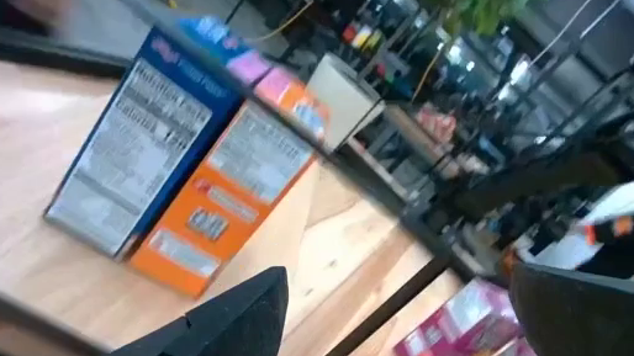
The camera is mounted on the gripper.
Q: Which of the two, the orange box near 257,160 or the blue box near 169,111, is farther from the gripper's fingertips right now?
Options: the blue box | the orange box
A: the blue box
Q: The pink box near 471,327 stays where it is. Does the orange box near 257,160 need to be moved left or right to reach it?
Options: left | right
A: right
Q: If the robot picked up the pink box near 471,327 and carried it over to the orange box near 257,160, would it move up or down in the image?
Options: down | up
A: up
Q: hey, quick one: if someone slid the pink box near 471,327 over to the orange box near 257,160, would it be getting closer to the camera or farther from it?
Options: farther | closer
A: closer
